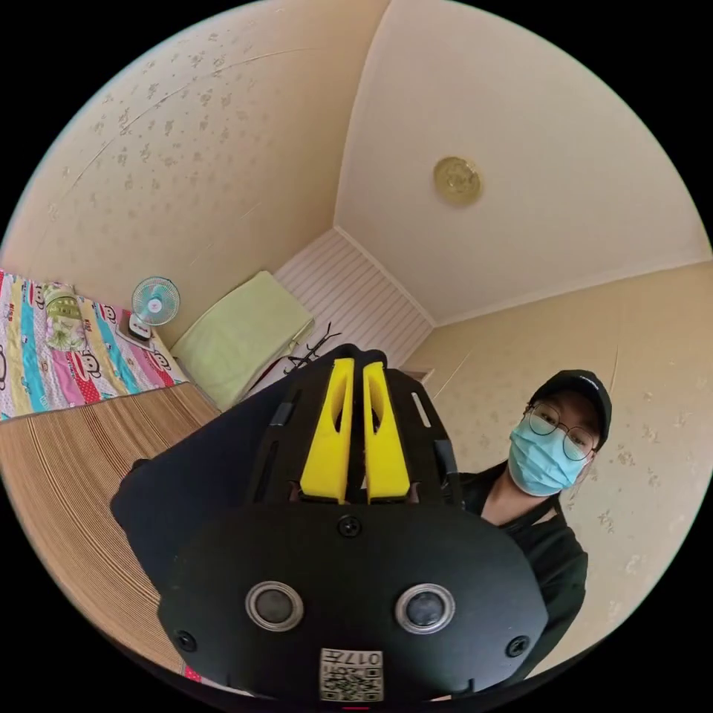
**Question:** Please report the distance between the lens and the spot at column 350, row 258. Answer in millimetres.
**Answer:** 2676

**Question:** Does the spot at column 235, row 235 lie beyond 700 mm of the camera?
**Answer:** yes

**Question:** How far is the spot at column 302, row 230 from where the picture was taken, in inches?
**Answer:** 85.1

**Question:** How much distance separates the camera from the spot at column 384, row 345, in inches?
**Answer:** 106.2

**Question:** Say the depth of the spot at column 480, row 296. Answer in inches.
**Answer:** 69.2

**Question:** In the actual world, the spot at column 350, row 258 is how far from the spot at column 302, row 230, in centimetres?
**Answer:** 77.5

